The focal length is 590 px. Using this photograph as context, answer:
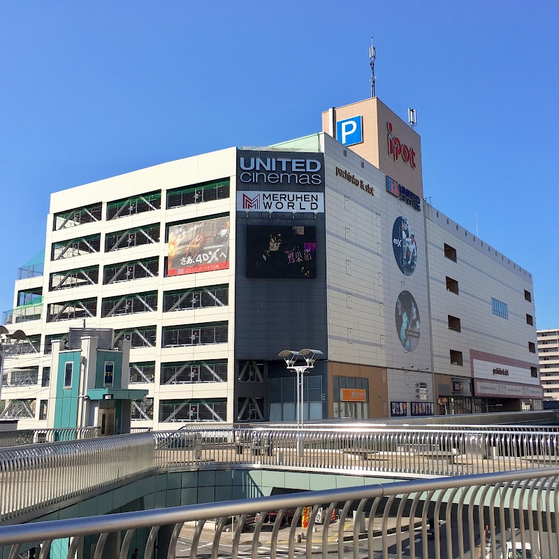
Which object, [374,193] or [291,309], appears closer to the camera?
[291,309]

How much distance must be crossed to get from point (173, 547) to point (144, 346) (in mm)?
49998

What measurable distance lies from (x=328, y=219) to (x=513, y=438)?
34329 millimetres

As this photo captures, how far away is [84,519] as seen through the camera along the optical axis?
2.85 metres

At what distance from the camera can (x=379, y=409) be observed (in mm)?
54281

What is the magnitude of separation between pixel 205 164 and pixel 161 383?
19.2 meters

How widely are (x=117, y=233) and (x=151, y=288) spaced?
7.44 meters

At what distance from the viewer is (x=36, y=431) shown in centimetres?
2659

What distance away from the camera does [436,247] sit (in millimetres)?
69000

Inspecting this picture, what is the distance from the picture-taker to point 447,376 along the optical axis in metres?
68.2

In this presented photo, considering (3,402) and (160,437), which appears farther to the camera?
(3,402)

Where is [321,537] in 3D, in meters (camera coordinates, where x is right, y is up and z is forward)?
(0.28, -1.74, 3.98)

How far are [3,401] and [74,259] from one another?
53.3 ft

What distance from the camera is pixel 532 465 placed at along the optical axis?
1733 cm

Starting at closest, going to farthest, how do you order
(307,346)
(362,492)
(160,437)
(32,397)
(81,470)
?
(362,492)
(81,470)
(160,437)
(307,346)
(32,397)

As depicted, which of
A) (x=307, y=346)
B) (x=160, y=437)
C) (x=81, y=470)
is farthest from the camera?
(x=307, y=346)

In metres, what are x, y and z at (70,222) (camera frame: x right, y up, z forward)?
(-21.11, 5.76, 59.97)

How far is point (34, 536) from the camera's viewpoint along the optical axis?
2689mm

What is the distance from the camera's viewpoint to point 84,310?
2238 inches

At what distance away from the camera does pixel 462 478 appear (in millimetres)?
4398

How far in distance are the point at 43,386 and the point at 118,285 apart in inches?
508

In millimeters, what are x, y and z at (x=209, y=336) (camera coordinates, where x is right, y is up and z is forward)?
(-5822, -4721, 49125)
